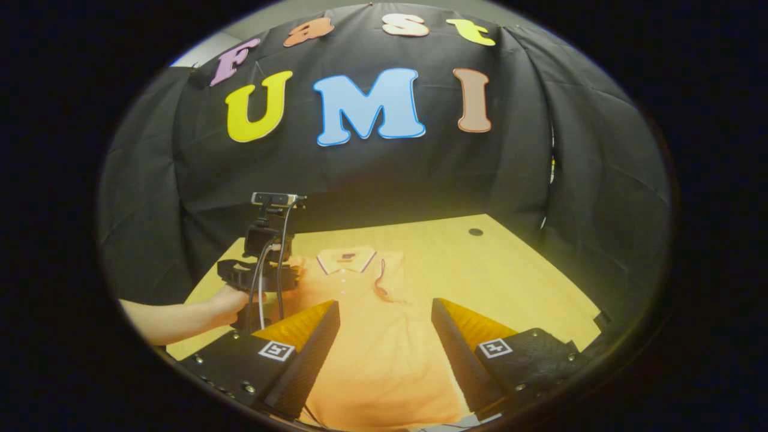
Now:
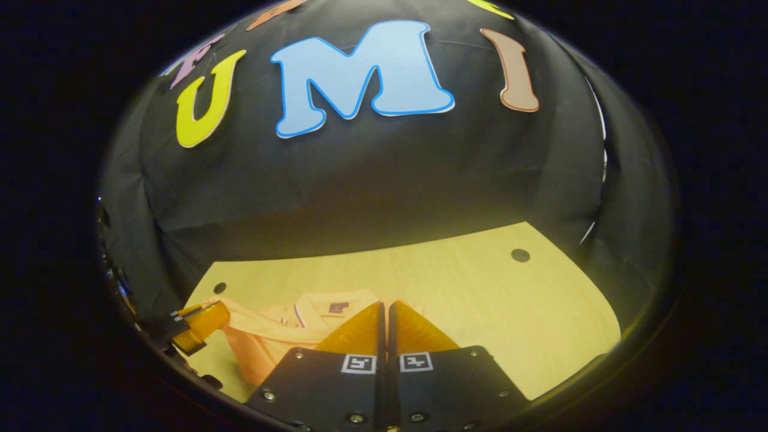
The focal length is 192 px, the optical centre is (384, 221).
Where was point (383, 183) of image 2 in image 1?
[381, 179]
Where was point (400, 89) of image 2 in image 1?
[394, 122]
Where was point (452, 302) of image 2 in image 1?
[423, 252]
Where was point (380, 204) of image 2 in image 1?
[378, 192]
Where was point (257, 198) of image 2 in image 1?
[296, 184]
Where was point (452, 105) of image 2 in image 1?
[424, 132]
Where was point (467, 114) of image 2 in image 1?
[435, 135]
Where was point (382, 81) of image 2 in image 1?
[385, 116]
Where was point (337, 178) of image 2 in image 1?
[353, 174]
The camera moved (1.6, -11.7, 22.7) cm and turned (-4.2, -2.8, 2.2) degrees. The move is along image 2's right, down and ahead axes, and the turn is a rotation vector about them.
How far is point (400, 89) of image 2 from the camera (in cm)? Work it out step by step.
In image 1: (394, 122)
Lens distortion: too large to triangulate
Depth ≈ 27.5 cm
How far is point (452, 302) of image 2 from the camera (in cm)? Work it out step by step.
In image 1: (423, 252)
Lens distortion: too large to triangulate
Depth ≈ 32.4 cm
